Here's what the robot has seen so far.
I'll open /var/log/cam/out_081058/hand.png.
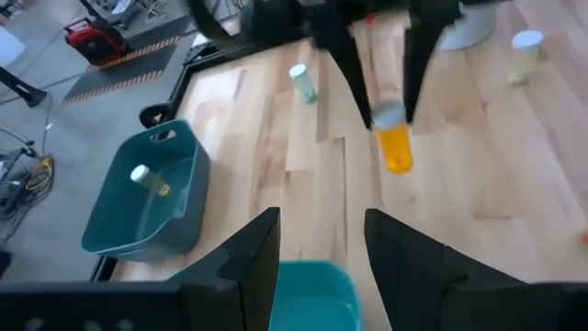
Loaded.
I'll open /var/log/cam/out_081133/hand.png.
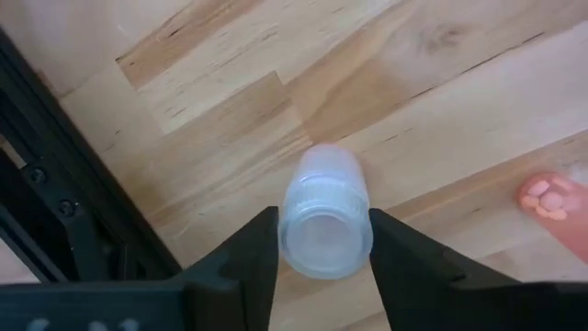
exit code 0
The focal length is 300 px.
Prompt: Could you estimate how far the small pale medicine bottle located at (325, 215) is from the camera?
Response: 96 mm.

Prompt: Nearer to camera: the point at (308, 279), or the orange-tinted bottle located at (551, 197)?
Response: The orange-tinted bottle located at (551, 197).

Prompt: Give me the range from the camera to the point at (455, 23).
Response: 121 mm.

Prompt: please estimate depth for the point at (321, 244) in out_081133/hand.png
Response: 100 mm.

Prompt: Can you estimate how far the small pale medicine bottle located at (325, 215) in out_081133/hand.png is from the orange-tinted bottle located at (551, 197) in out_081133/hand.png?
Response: 121 mm.

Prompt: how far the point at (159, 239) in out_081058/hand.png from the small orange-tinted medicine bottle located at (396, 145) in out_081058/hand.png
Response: 292 mm.

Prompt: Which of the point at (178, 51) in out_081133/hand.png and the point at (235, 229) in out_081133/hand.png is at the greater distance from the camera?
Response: The point at (235, 229) in out_081133/hand.png.

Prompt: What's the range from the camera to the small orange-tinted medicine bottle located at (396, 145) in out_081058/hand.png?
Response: 236 mm.

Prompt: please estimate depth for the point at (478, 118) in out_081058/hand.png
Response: 358 mm.

